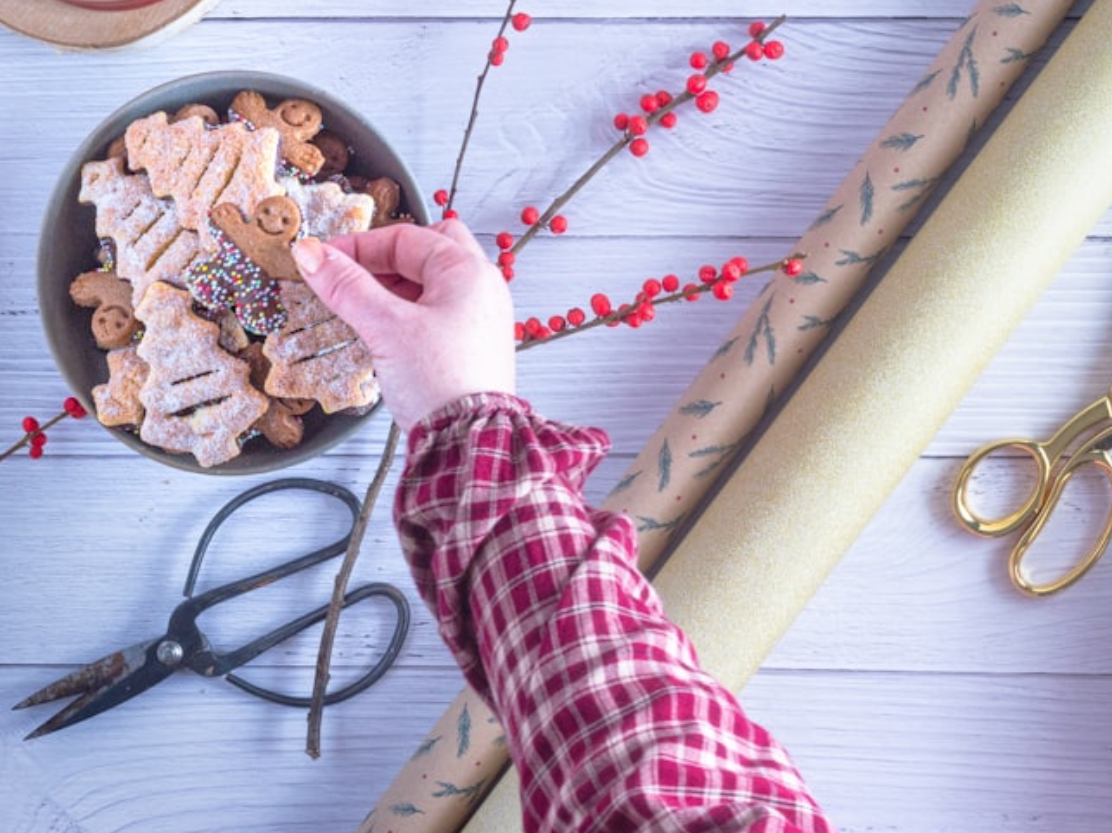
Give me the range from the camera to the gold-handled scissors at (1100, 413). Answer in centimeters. 91.0 centimeters
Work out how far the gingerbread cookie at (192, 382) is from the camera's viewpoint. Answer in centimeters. 82.6 centimeters
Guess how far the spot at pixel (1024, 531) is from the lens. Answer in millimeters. 915 millimeters
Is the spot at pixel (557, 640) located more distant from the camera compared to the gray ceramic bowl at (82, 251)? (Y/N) N
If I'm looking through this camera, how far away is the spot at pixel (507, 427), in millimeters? 755 millimeters
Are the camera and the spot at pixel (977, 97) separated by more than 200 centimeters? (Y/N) N
